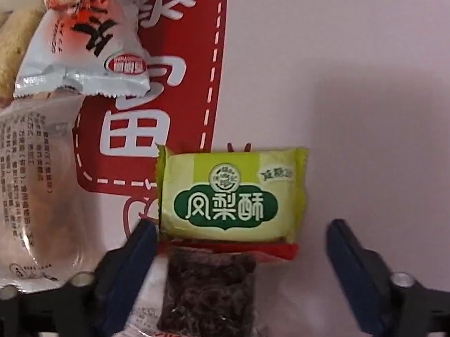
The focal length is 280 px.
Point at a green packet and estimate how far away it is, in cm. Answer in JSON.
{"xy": [239, 197], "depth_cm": 12.0}
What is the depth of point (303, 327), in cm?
11.8
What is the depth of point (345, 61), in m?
0.156
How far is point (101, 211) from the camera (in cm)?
13.9
